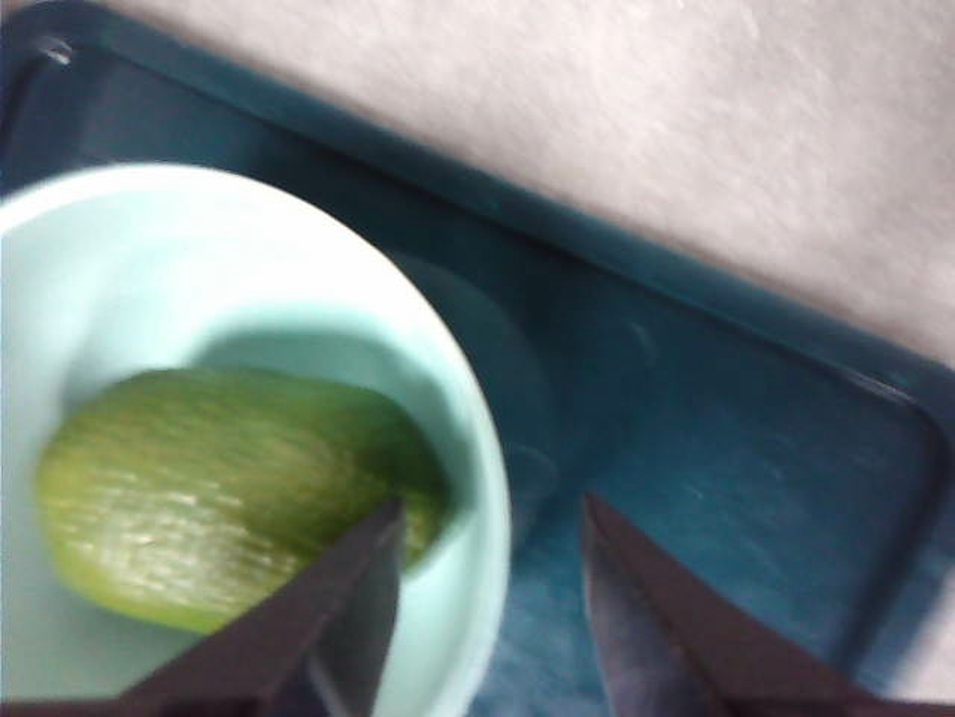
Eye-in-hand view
Prompt: With respect to the gripper, is the tray located at (716, 433) located on the left or on the right?
Response: Right

Prompt: Estimate the sideways and vertical offset of the avocado located at (211, 502) from the gripper's line of sight. Use centimeters.
Response: Left by 4.8 cm, up by 0.8 cm

Prompt: What is the forward (approach-axis) distance from the jaw tips to the tray located at (716, 433) in centimeters?
Response: 3.4 cm

